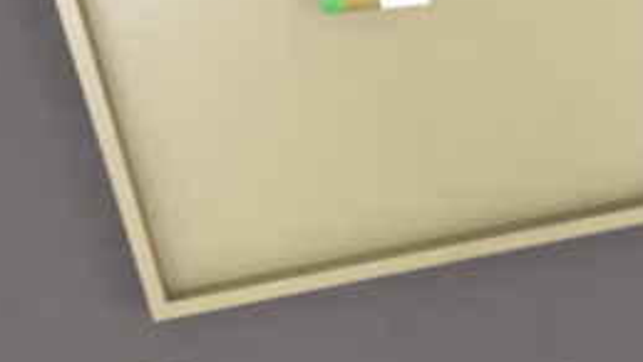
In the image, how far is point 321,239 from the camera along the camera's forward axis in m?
0.382

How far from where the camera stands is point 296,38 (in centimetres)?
35.8

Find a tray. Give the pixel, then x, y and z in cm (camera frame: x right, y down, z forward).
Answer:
(398, 107), at (3.4, -3.2, 36.7)

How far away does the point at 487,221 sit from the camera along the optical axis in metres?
0.383

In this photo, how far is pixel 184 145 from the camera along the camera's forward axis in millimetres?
368
